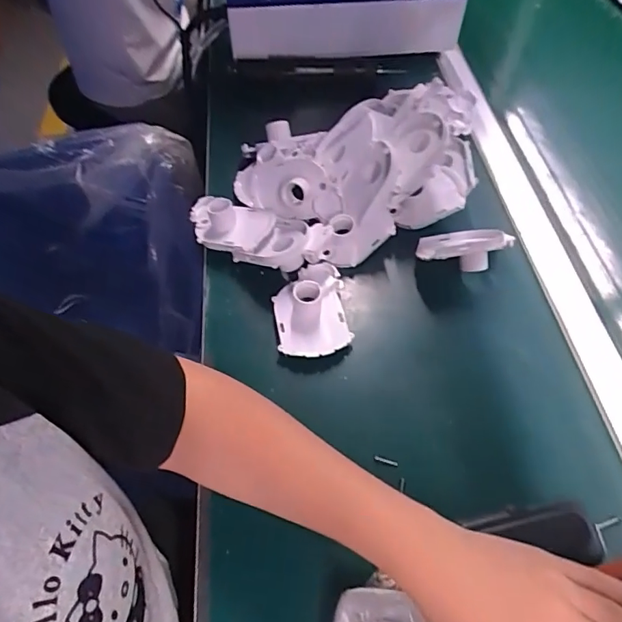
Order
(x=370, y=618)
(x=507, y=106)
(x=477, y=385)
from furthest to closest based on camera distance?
(x=507, y=106) → (x=477, y=385) → (x=370, y=618)

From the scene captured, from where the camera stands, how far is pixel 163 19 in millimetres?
855

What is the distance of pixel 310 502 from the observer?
32.7 centimetres

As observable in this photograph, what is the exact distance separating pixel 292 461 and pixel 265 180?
31.3 cm

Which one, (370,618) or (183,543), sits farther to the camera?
(183,543)

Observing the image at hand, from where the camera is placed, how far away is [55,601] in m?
0.236

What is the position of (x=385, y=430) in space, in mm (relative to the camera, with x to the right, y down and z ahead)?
(66, 107, 428)

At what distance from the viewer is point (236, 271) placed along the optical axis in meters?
0.501

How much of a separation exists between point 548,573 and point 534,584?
0.013 meters

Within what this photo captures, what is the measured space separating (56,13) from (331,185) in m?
0.740

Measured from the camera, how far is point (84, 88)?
980mm

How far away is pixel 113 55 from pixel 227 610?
897 millimetres

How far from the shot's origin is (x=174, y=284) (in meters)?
0.775

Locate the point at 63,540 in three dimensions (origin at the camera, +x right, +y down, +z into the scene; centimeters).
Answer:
(-12.7, 11.7, 24.7)

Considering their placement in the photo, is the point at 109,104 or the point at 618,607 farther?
the point at 109,104

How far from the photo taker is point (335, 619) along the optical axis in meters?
0.318

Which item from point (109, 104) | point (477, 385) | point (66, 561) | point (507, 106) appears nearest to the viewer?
point (66, 561)

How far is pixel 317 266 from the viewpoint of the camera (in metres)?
0.496

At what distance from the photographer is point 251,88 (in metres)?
0.656

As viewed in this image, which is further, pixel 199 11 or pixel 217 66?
pixel 199 11

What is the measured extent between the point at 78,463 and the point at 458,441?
315 mm

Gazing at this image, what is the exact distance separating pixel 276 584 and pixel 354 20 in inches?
27.78

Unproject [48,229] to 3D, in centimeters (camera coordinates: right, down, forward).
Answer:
(-49.0, -15.3, 90.1)
